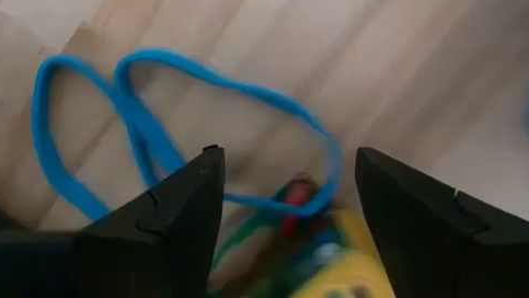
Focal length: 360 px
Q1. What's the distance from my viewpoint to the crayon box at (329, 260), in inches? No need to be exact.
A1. approx. 4 in

